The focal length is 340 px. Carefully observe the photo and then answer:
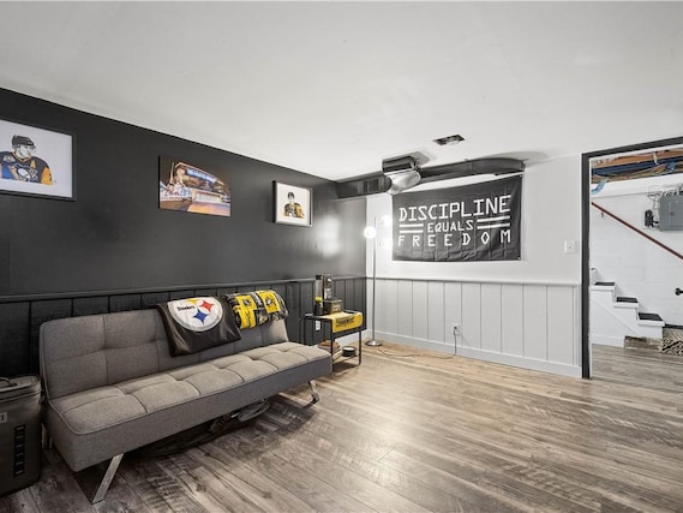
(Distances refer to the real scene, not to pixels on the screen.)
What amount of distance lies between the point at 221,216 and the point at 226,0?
6.84 ft

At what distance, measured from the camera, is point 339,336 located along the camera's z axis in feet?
15.1

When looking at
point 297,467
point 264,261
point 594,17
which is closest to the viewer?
point 594,17

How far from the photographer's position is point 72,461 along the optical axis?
1552 mm

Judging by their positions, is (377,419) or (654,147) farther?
(654,147)

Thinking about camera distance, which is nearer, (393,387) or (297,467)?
(297,467)

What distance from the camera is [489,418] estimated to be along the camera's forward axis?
8.51ft

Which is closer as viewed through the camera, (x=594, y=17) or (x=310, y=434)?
(x=594, y=17)

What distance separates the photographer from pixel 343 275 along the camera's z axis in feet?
15.6

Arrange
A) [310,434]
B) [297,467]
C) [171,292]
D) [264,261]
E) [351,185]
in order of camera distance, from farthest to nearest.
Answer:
[351,185]
[264,261]
[171,292]
[310,434]
[297,467]

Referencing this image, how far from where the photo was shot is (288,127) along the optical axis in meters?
2.79

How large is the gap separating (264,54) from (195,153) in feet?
5.21

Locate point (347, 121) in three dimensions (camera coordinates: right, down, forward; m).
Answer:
(0.04, -1.08, 2.69)

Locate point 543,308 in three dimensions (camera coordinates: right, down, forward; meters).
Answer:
(2.19, 0.56, 3.77)

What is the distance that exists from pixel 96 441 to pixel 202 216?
1.98 meters

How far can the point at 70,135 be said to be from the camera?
2.30 m

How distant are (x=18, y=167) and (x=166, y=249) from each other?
3.52 feet

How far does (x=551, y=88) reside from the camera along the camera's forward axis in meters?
2.20

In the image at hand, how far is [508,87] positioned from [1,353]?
11.8ft

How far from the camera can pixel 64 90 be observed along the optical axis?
210cm

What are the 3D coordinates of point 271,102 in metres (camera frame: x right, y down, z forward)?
(-0.50, -1.08, 2.34)

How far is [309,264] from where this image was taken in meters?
4.24

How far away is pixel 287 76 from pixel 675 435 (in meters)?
3.49
